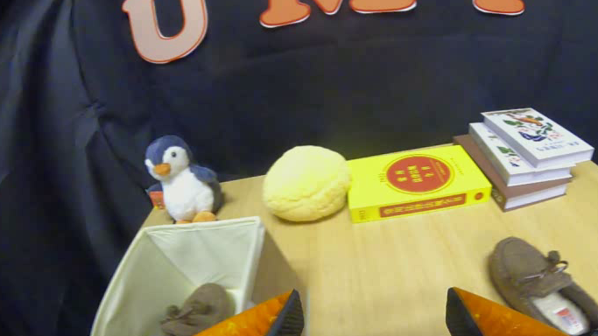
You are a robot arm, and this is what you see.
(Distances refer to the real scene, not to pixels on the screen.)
What's the straight distance from pixel [141, 234] over to pixel [446, 114]? Round it.
0.72 m

Find the distance between pixel [186, 129] and pixel [543, 127]. Round it.
0.94 m

What's the depth to pixel [186, 129]? Round it.
0.82 m

Depth to pixel [474, 268], please. Round it.
0.32 m

Need to know the nearer one: pixel [141, 234] or pixel [291, 73].
pixel [141, 234]

Answer this for the image: pixel [446, 114] closer to the camera than pixel [543, 127]? Write 1 for yes and 0 for no.
0

